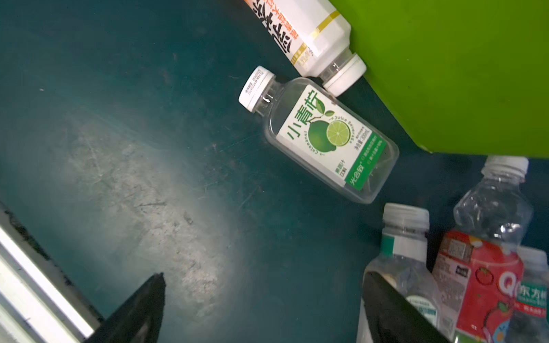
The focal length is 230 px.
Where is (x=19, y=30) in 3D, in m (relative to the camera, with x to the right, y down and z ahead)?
(-0.260, -0.134, 0.209)

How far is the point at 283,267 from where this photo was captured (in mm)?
260

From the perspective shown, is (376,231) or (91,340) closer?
(91,340)

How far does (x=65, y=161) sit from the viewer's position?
8.76 inches

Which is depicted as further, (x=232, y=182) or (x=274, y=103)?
(x=232, y=182)

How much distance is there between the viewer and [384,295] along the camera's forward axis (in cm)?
8.5

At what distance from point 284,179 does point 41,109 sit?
0.260 metres

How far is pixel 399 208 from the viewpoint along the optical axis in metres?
0.240

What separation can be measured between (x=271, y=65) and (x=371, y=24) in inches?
3.94

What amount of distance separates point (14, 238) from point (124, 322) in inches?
10.42

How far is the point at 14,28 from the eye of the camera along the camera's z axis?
20.9cm

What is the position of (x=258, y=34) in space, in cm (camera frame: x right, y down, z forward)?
(-1.8, -14.1, 24.3)

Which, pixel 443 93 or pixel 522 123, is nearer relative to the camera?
pixel 522 123

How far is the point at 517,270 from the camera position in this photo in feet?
0.743

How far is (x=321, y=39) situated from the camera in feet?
0.640

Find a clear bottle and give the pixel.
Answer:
(399,285)

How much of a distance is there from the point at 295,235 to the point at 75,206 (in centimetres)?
23.1

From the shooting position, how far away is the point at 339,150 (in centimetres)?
21.7
